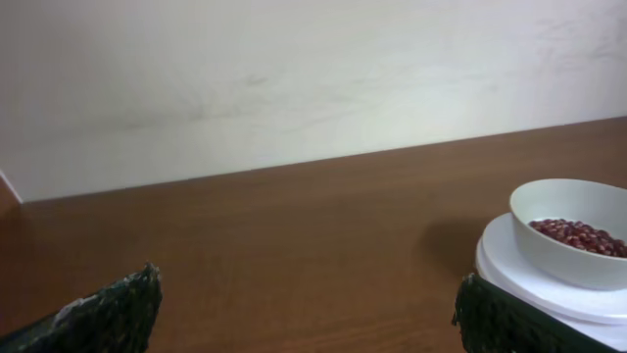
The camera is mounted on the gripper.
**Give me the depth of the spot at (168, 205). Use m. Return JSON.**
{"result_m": 0.562}

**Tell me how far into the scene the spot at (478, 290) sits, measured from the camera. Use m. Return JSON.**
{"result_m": 0.088}

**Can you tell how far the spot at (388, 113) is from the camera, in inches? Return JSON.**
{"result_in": 24.4}

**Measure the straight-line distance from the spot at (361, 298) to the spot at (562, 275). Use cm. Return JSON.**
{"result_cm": 18.3}

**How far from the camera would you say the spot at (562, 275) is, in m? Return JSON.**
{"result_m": 0.270}

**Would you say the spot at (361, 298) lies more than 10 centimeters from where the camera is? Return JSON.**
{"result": true}

